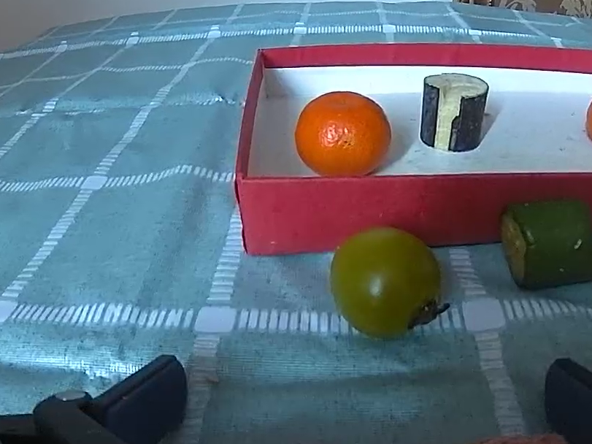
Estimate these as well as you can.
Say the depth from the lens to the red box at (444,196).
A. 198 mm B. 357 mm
A. 198 mm
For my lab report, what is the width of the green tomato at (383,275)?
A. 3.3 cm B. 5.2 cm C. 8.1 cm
A. 3.3 cm
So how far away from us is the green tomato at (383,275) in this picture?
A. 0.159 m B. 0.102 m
A. 0.159 m
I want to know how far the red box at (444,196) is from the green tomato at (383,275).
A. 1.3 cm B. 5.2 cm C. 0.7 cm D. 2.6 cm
B. 5.2 cm
